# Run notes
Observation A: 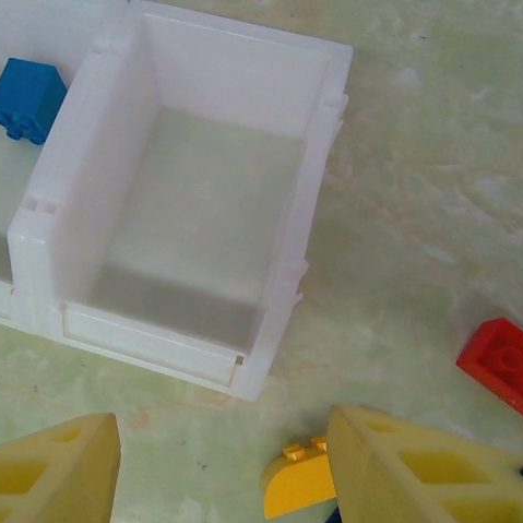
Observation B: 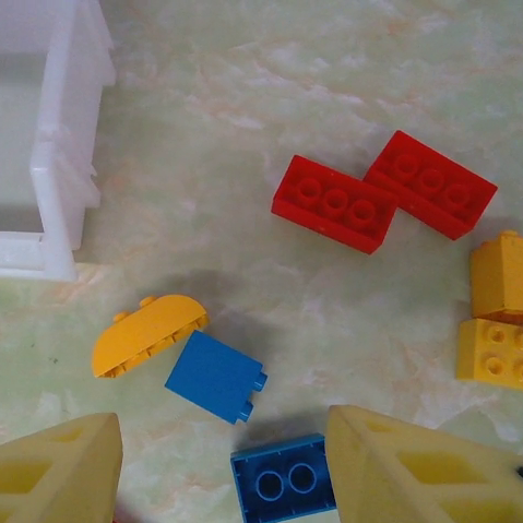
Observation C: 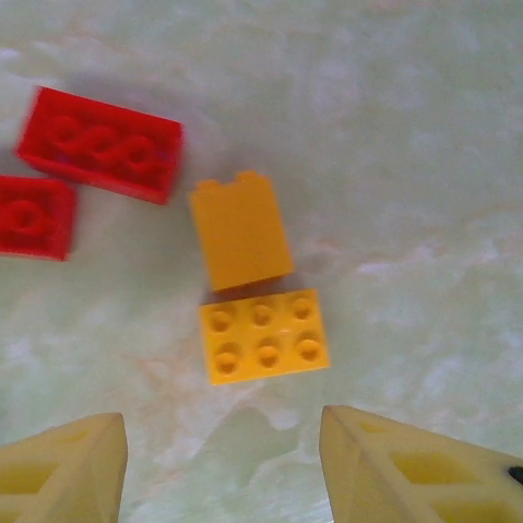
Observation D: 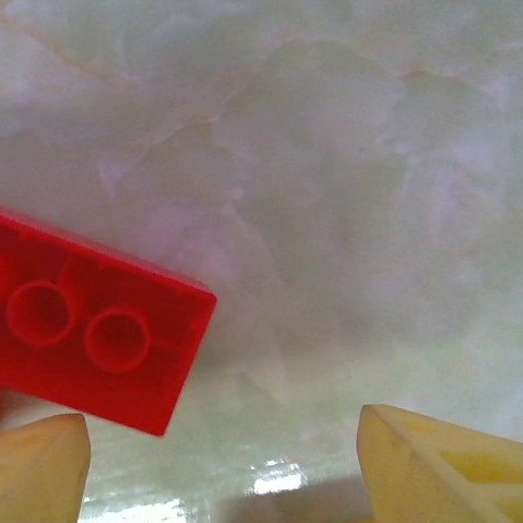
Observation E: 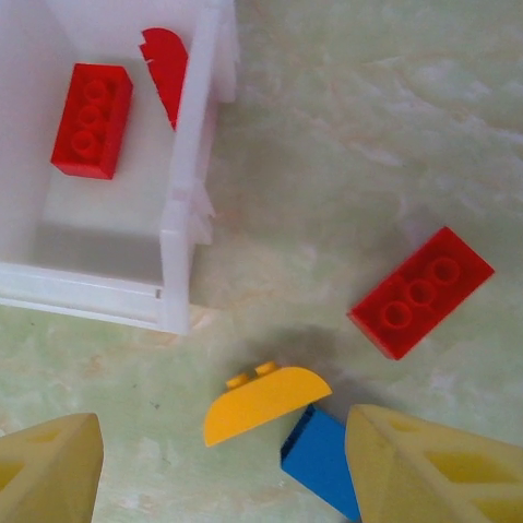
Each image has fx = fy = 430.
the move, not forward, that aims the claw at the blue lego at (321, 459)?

Right: 4.6 centimeters and down: 8.8 centimeters.

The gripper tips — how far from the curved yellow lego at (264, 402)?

About 11.1 centimeters.

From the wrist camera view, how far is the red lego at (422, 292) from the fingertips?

About 15.4 centimeters.

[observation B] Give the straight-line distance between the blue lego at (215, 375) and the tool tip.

About 11.6 centimeters.

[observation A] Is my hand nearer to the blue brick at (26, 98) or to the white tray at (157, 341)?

The white tray.

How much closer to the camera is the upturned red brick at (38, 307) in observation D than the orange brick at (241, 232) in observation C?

7.5 centimeters.

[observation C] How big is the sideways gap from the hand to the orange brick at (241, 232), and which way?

Right: 0.8 centimeters.

